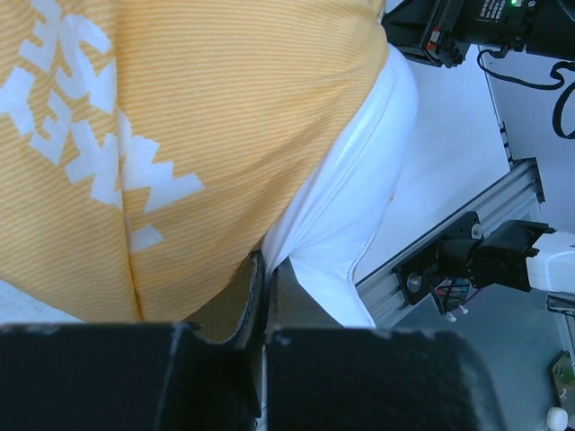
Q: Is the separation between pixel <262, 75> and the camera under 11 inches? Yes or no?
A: Yes
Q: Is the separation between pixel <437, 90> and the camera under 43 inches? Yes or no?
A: Yes
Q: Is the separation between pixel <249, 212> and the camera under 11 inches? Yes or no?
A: Yes
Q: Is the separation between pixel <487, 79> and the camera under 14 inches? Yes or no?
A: No
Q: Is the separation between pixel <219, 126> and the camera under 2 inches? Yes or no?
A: No
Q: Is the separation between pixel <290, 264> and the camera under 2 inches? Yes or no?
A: No
